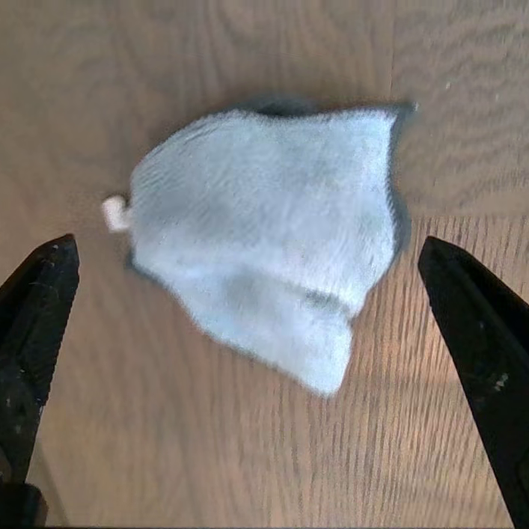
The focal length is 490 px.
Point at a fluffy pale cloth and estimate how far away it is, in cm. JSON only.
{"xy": [267, 218], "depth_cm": 17.7}
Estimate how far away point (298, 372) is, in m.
0.24
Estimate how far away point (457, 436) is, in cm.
29.1
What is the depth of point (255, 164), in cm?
17.5
